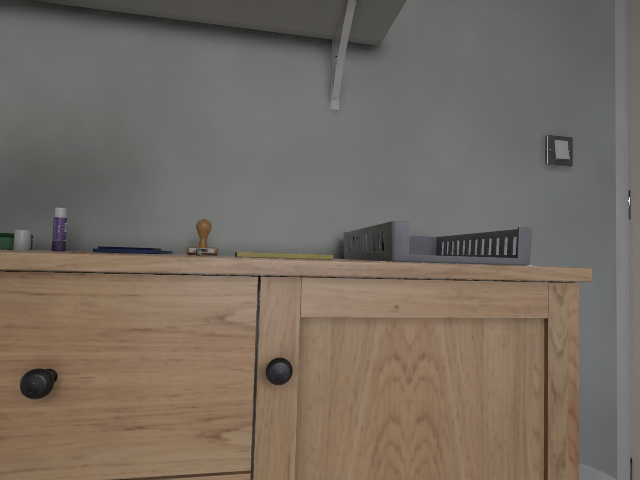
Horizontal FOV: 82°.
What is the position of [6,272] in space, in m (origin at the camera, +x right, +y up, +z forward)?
(-0.375, -0.039, 0.443)

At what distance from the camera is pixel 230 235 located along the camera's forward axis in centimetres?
91.8

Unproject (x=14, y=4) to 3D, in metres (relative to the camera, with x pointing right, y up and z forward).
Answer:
(-0.706, 0.545, 0.856)

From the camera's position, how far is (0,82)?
845 millimetres

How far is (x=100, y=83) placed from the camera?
88.1 centimetres

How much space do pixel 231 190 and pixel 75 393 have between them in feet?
1.87

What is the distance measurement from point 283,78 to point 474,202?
616mm

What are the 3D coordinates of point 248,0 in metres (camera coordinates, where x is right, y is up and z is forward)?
(-0.162, 0.542, 0.837)

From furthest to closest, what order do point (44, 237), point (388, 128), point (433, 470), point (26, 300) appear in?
1. point (388, 128)
2. point (44, 237)
3. point (433, 470)
4. point (26, 300)

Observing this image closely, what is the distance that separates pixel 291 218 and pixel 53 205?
1.805ft

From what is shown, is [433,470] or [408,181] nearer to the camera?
[433,470]

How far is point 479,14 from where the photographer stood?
3.473 feet

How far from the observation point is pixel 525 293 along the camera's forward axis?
22.01 inches

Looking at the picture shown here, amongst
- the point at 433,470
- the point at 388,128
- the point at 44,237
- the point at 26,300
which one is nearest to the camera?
the point at 26,300

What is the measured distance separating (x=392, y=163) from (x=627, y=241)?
772mm

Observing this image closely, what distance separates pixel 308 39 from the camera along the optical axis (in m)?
0.97

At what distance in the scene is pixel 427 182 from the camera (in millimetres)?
1012

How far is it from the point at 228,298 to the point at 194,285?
4.6cm

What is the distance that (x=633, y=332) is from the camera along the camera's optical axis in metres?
1.12

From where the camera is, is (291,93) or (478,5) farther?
(478,5)

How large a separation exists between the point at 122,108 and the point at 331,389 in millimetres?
808

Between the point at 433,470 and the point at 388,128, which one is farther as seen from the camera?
the point at 388,128

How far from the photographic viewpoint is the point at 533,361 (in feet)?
1.86
